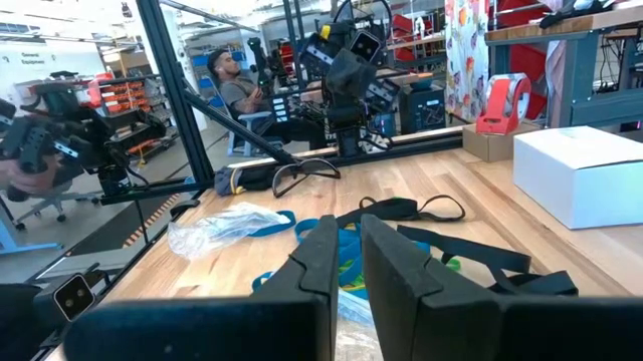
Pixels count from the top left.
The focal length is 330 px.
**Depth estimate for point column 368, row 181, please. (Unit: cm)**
64.5 cm.

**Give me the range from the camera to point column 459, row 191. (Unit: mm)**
532 mm.

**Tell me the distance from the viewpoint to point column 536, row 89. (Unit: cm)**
274.5 cm.

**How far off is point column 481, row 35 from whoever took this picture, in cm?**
258.5 cm.

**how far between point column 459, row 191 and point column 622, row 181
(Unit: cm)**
20.7 cm.

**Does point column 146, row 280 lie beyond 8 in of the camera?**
Yes.

